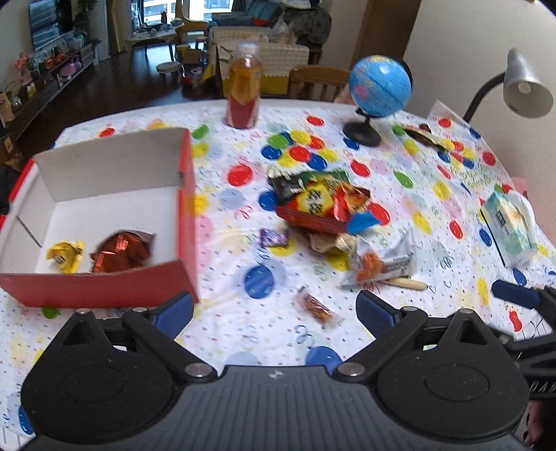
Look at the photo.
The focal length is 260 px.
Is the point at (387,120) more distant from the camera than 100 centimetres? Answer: No
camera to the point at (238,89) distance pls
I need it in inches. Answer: ~17.8 inches
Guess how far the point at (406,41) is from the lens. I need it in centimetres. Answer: ~170.2 centimetres
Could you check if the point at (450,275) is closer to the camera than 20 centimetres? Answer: No
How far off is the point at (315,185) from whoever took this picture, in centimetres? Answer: ~33.3 centimetres
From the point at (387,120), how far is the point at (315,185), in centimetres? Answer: ~46.4 centimetres
